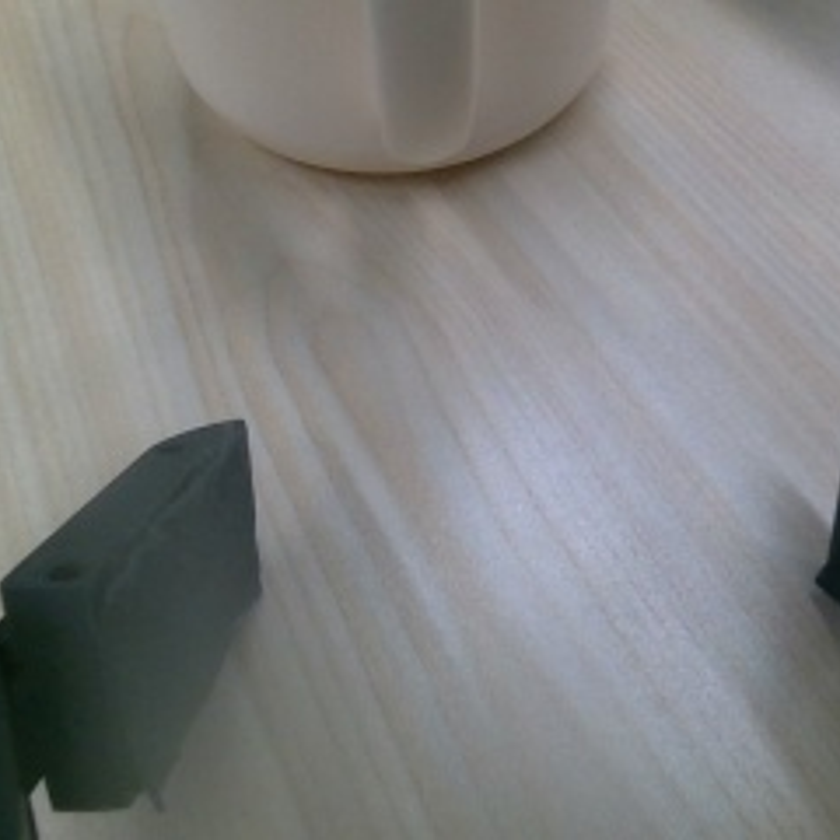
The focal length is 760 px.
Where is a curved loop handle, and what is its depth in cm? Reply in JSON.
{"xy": [435, 117], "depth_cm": 9.3}
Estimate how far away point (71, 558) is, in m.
0.06
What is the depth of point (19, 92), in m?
0.15
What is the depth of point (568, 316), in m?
0.12
